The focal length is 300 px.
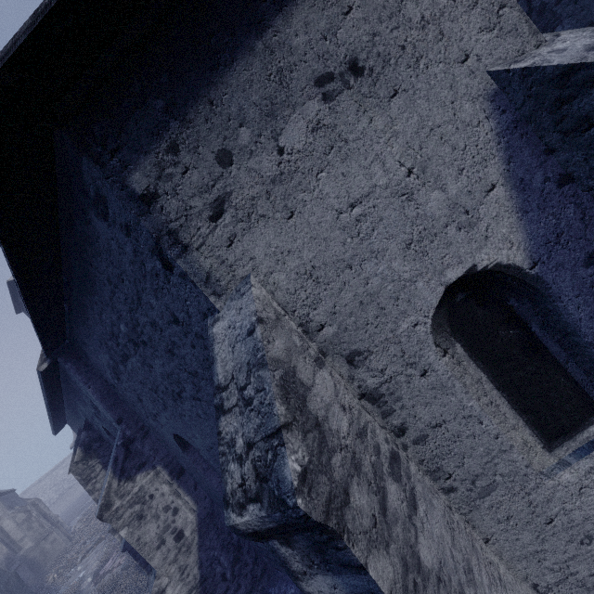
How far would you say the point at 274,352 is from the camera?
2123 millimetres

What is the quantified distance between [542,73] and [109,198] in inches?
139

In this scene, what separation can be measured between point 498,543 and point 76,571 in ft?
89.4

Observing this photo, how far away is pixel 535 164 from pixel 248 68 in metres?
2.42

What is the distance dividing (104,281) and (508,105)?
14.9 ft

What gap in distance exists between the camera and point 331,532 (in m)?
1.63

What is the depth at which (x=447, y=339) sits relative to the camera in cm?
266

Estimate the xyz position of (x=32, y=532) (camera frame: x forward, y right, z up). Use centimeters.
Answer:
(2533, -2260, -2006)

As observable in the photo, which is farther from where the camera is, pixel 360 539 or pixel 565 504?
pixel 565 504

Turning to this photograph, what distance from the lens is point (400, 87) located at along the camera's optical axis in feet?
7.71

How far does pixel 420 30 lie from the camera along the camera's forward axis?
2.29 m

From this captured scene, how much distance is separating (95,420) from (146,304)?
7.58 meters

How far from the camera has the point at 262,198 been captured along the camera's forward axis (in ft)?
8.27

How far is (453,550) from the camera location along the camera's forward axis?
2256 millimetres

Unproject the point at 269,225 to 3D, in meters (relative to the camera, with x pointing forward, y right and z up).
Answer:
(2.54, -0.23, 0.61)

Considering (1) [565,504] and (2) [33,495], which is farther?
(2) [33,495]

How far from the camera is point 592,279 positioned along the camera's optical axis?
2.41 metres

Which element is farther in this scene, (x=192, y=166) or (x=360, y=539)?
(x=192, y=166)

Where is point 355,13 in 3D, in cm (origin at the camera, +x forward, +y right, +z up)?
(231, 46, 221)

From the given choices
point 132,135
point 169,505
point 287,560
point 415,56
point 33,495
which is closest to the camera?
point 287,560

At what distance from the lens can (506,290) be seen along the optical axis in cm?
262

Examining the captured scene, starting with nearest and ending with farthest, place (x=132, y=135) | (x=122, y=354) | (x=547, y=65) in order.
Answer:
1. (x=547, y=65)
2. (x=132, y=135)
3. (x=122, y=354)

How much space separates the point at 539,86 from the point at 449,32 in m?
0.79
